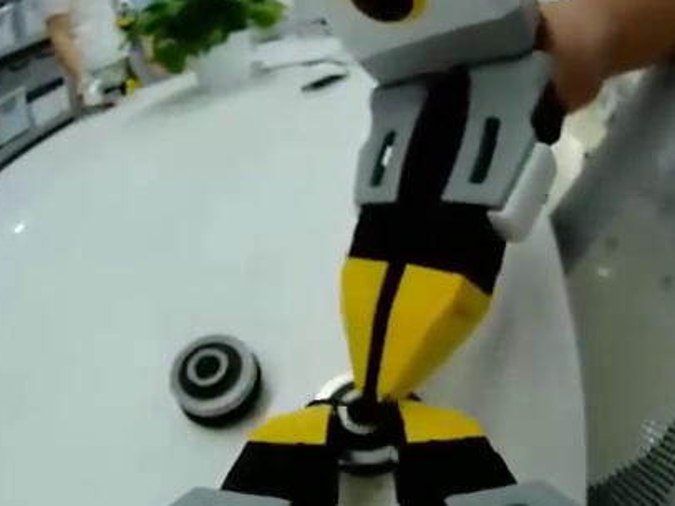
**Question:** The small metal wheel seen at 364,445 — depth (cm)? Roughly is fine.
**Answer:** The camera is 12 cm from the small metal wheel seen at 364,445.

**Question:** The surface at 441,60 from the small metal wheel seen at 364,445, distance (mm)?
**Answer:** 148 mm or so.

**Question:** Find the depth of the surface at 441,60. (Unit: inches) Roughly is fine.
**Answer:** Looks like 5 in.

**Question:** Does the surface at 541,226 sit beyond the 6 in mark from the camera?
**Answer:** yes

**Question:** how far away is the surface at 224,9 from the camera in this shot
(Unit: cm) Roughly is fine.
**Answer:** 58 cm from the camera.

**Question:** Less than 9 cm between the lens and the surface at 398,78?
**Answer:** no

